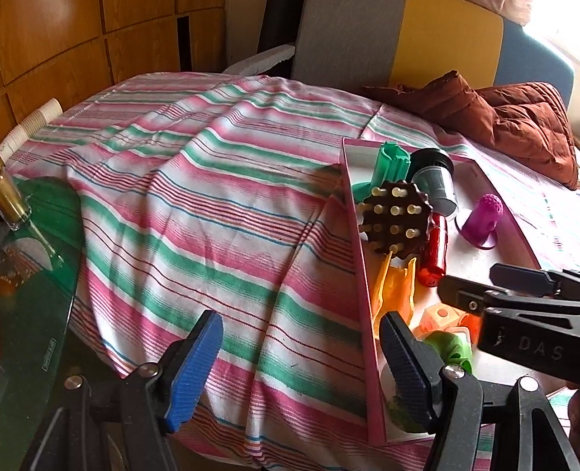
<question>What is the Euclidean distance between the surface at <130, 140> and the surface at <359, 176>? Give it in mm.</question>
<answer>Approximately 342 mm.</answer>
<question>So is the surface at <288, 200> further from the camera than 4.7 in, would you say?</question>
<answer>Yes.</answer>
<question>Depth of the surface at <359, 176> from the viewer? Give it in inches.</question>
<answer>Approximately 12.0 in.</answer>
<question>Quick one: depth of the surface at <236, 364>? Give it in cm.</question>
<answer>Approximately 16.8 cm.</answer>
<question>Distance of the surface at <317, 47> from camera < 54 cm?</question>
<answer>No.</answer>
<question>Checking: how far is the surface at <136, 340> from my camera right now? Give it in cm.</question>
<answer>Approximately 17.5 cm.</answer>
